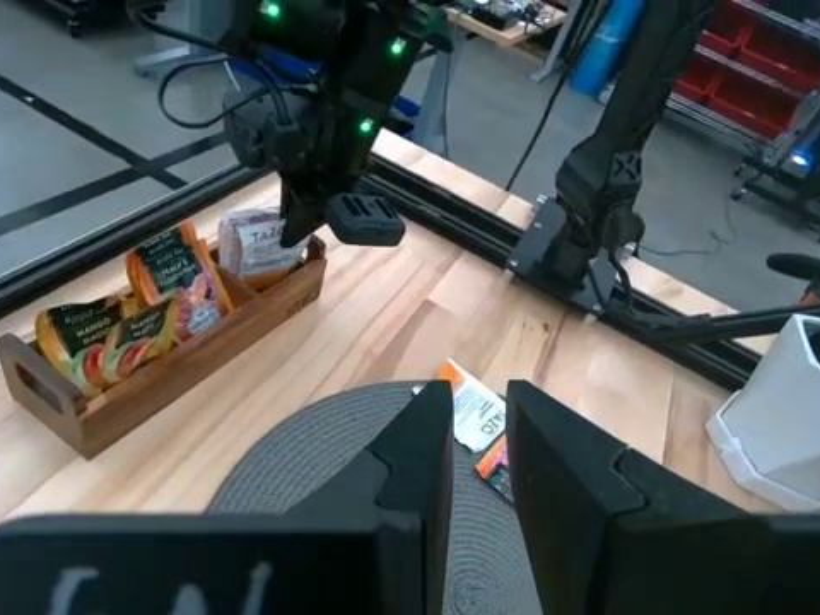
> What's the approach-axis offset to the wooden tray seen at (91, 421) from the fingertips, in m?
About 0.206 meters
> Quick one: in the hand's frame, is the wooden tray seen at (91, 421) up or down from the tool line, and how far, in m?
Down: 0.128 meters
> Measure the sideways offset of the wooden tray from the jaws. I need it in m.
Left: 0.227 meters
